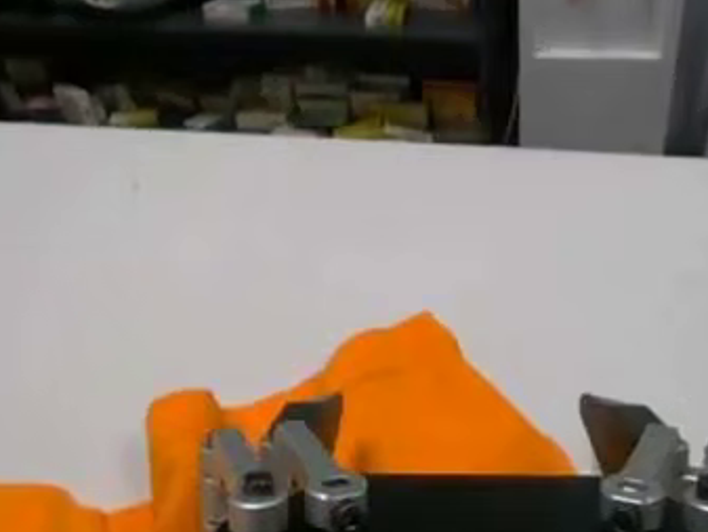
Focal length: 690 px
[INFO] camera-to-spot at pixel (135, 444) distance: 267 mm
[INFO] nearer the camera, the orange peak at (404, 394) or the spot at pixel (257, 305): the orange peak at (404, 394)
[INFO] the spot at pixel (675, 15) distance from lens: 1183 mm
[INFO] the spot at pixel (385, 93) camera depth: 1770 mm
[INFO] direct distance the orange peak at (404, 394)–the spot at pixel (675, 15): 1196 mm
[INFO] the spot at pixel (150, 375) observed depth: 294 mm
